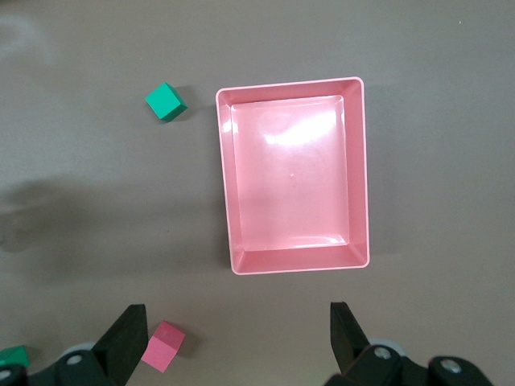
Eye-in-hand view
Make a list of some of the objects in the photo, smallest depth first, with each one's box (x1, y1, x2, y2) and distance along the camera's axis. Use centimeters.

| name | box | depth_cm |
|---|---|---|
| green cube | [146, 83, 187, 121] | 56.8 |
| pink plastic tray | [216, 77, 369, 274] | 61.5 |
| pink cube | [142, 321, 185, 372] | 62.9 |

